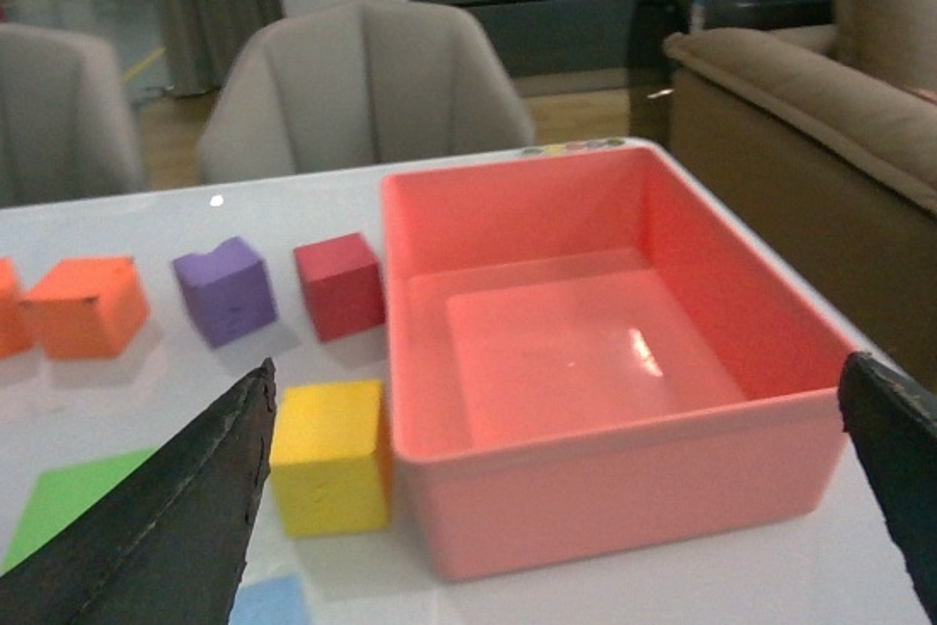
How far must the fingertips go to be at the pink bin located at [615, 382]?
0.415m
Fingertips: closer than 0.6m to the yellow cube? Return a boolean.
true
